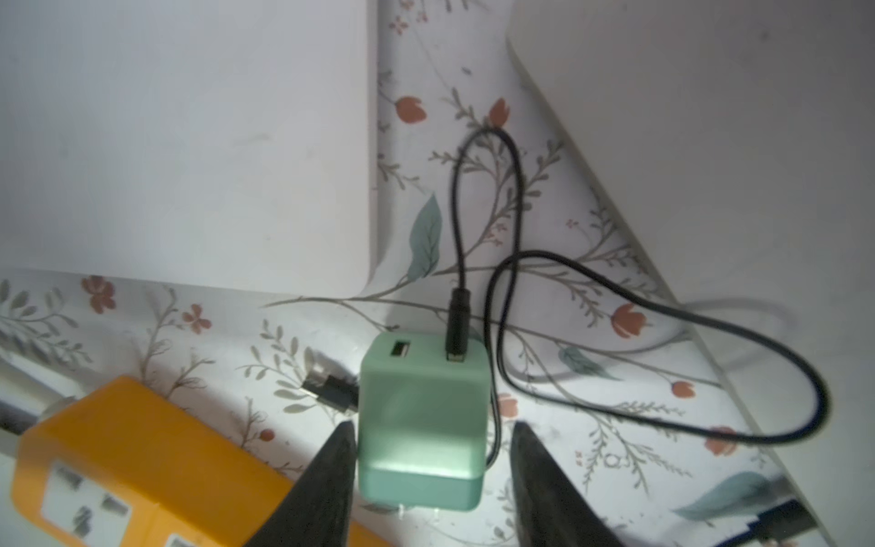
how should the end effector move to reach the green charger at (421, 407), relative to itself
-> left: 0.4 cm, up: 1.6 cm, back: 0.2 cm
